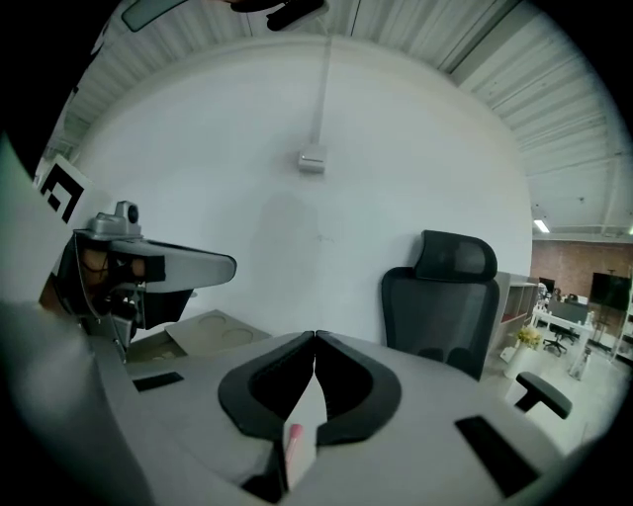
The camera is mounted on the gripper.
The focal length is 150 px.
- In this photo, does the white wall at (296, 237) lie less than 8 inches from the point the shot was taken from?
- nope
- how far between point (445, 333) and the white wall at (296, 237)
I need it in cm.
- 65.6 centimetres
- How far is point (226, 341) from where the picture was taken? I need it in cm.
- 29.4 centimetres
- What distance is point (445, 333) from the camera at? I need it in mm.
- 414 millimetres
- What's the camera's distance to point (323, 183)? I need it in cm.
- 47.6 centimetres
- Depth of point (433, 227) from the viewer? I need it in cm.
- 52.1 centimetres
